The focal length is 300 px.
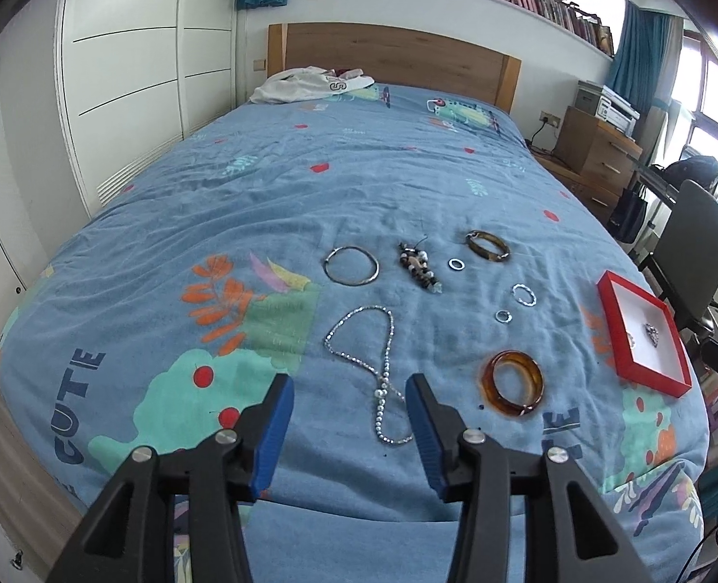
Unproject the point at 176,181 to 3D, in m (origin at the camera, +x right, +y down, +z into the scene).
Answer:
(-0.404, -0.250, 0.534)

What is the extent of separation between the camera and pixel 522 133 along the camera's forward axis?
5.296ft

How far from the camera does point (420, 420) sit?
9.5cm

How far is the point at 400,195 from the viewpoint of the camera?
20.07 inches

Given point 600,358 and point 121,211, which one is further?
point 121,211

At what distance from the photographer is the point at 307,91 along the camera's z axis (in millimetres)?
1183

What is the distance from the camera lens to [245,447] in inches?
2.74

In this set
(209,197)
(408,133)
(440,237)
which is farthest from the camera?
(408,133)

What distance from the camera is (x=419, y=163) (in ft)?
2.162

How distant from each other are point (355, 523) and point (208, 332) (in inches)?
9.32

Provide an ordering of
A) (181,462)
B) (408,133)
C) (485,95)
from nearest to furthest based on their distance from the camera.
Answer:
(181,462) < (408,133) < (485,95)

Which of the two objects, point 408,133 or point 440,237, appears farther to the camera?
point 408,133

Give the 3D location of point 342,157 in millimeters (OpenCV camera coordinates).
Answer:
(-35, -302, 617)

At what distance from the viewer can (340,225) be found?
16.64 inches

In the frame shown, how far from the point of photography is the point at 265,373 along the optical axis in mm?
263

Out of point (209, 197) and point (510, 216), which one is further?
point (510, 216)

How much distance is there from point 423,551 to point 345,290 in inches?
11.18

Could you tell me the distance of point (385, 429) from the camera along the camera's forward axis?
239 millimetres

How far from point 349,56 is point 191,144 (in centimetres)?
125.9

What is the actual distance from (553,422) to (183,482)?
333 millimetres

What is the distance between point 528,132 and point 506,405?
210.1 centimetres

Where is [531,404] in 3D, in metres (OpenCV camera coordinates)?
(0.183, 0.116, 0.255)
